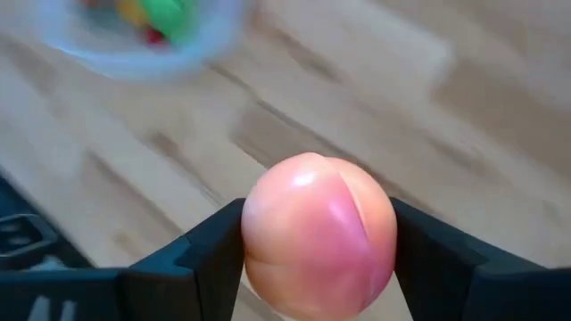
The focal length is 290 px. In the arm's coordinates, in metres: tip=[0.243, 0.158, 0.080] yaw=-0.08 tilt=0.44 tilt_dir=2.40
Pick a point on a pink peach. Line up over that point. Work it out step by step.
Pink peach: at (318, 234)
Going straight down, the gripper lands at: (318, 211)
Error right in the picture ≈ 0.008 m
Error up in the picture ≈ 0.003 m
Picture right, in the arm's axes = (cos(yaw), sin(yaw)) = (cos(-0.08), sin(-0.08)) = (0.997, -0.080)
Picture up, in the arm's axes = (-sin(yaw), cos(yaw)) = (0.080, 0.997)
Move = error right × picture right + error up × picture up = 0.008 × (0.997, -0.080) + 0.003 × (0.080, 0.997) = (0.008, 0.002) m
New position = tip + move = (0.243, 0.158) + (0.008, 0.002) = (0.251, 0.160) m
Length of the move = √(0.008² + 0.002²) = 0.008 m
Lined up already (within 0.02 m)? 0.008 < 0.02, so yes
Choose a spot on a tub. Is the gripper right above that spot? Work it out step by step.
Tub: at (143, 32)
Going straight down, the gripper lands at: (318, 211)
Error right in the picture ≈ -0.179 m
Error up in the picture ≈ 0.116 m
Picture right, in the arm's axes = (cos(yaw), sin(yaw)) = (cos(-0.08), sin(-0.08)) = (0.997, -0.080)
Picture up, in the arm's axes = (-sin(yaw), cos(yaw)) = (0.080, 0.997)
Move = error right × picture right + error up × picture up = -0.179 × (0.997, -0.080) + 0.116 × (0.080, 0.997) = (-0.169, 0.130) m
New position = tip + move = (0.243, 0.158) + (-0.169, 0.130) = (0.074, 0.288) m
Length of the move = √((-0.169)² + 0.130²) = 0.213 m
Lined up (within 0.02 m)? 0.213 ≥ 0.02, so no
